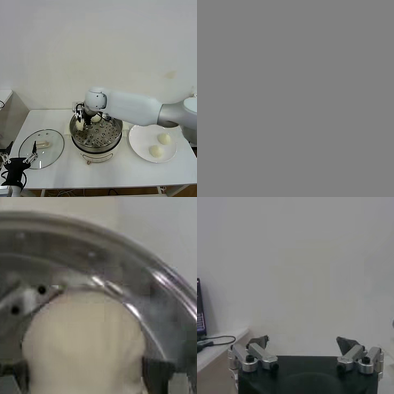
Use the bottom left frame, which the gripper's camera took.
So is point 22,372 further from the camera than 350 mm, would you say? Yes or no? no
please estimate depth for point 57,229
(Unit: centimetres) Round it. roughly 22 cm
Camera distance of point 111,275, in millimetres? roughly 252 mm
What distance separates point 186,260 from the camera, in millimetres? roughly 508 mm
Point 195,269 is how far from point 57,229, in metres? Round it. roughly 0.33 m
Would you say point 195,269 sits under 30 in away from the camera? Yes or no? yes
